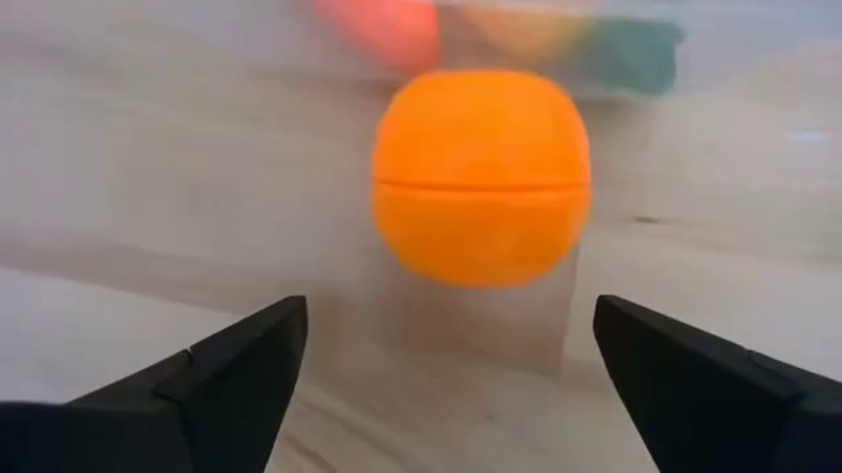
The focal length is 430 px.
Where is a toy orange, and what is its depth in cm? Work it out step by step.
Pixel: (483, 170)
Edge pixels: (374, 178), (588, 178)
Size in the image = 588 - 374 = 214 px
True size ≈ 4.8 cm
Depth = focal length · true size / size in the image = 430 · 4.8 / 214 = 9.6 cm
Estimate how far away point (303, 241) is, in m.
0.13
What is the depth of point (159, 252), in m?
0.13
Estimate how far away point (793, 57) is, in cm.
13.4
